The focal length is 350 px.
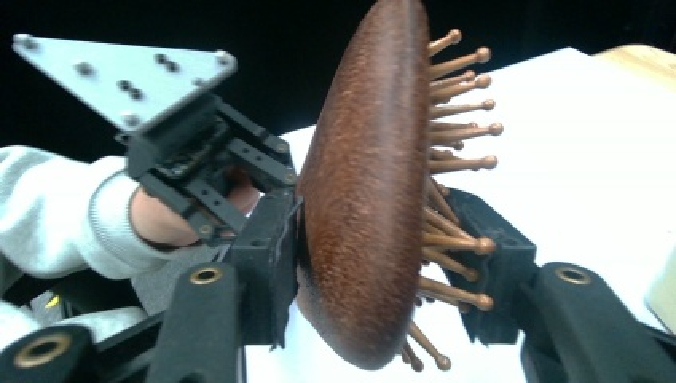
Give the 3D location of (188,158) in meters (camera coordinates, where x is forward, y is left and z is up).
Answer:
(0.204, 0.088, 0.019)

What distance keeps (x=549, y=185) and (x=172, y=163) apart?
306mm

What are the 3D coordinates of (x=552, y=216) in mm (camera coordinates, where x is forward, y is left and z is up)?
(286, -178, -21)

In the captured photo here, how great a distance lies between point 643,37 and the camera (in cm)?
110.3

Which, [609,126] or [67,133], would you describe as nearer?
[609,126]

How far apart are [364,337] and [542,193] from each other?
0.283m

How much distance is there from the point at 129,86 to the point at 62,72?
0.027 meters

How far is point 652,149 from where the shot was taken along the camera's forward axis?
1.025ft

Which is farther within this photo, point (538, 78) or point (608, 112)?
point (538, 78)

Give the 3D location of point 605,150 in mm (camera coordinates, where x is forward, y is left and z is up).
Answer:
(324, -252, 38)

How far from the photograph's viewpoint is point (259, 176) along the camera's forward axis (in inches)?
8.60

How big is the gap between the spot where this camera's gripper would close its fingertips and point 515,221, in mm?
228

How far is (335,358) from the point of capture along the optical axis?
24.3cm

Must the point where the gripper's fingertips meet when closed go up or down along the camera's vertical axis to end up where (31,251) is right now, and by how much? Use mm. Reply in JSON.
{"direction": "down", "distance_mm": 53}

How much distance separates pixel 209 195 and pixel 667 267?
258mm

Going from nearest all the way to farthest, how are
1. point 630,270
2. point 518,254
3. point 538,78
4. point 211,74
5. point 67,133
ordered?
point 518,254
point 211,74
point 630,270
point 538,78
point 67,133

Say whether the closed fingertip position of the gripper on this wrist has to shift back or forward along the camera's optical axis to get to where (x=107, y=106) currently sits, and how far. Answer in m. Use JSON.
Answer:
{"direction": "forward", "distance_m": 0.046}

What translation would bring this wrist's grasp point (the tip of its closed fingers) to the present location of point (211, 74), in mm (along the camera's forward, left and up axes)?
(67, 74, 67)

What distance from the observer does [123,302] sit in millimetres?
514

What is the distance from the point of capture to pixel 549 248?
265 millimetres

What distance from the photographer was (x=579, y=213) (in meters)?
0.281

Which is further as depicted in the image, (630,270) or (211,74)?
(630,270)

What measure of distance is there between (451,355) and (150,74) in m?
0.242

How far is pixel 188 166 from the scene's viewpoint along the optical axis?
201 millimetres

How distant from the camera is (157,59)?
172 millimetres

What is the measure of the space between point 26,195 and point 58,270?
82mm

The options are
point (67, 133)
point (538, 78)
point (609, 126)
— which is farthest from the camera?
point (67, 133)
